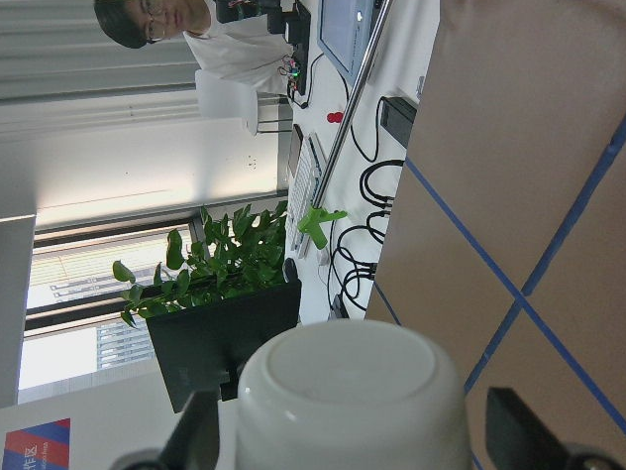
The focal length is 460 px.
Operator: What distance is the spot at pixel 357,134 from the camera at?
Options: 73.9 in | 35.1 in
Robot: 35.1 in
Operator: What's the 3D distance the spot at pixel 308,72 to the spot at pixel 379,166?
Options: 20.0 in | 9.2 in
Robot: 20.0 in
Operator: What's the depth of the spot at pixel 379,166 in this frame?
Options: 39.9 in | 26.9 in | 59.3 in | 18.1 in
Robot: 26.9 in
